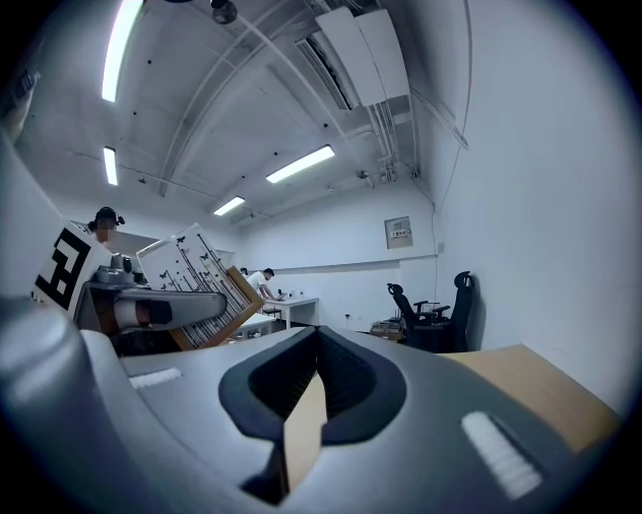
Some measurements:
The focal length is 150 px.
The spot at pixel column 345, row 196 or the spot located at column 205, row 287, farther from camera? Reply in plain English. The spot at pixel column 345, row 196 is more distant.
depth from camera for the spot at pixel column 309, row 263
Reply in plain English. The camera is 3.43 m from the spot at pixel column 309, row 263.
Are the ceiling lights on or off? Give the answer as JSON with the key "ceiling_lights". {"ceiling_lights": "on"}
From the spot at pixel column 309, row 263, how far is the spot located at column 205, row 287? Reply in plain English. I get 3.30 m.
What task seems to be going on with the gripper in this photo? The gripper seems to be handling or reaching for a flat, tan, cardboard-like piece.
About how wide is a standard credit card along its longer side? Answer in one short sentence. A standard credit card is about 8.6 centimetres along its longer side.
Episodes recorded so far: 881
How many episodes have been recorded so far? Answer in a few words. 881 episodes
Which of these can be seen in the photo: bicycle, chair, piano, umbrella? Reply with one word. Chair
